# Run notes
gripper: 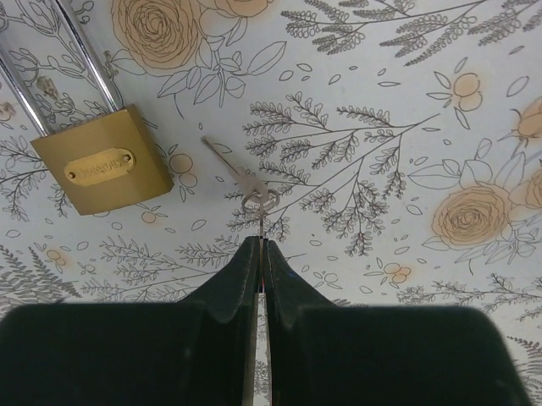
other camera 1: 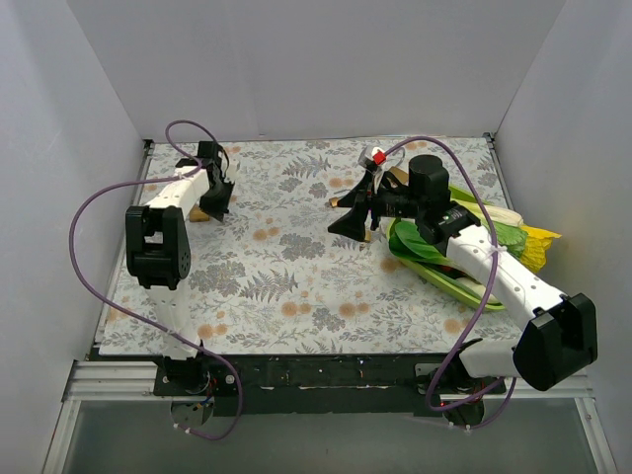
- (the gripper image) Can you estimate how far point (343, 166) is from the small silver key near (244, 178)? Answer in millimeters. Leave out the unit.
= 51
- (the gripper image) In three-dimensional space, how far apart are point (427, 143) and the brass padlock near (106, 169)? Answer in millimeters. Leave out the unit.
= 155
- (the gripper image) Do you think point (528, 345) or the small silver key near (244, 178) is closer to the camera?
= small silver key near (244, 178)
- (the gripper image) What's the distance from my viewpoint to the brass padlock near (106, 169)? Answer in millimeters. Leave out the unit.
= 161
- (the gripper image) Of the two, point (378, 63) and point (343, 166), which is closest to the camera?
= point (378, 63)
